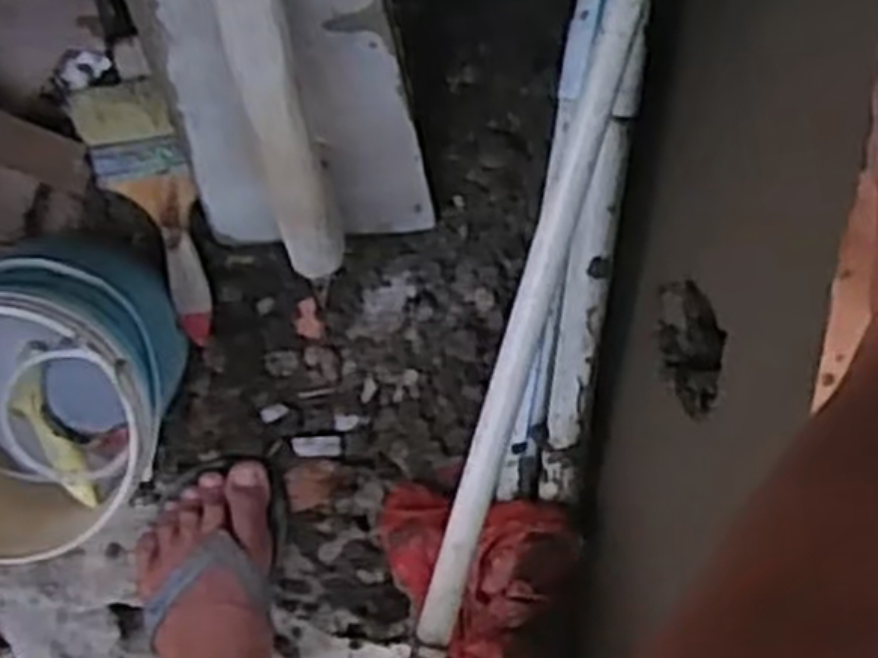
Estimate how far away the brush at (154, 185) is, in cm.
87.5
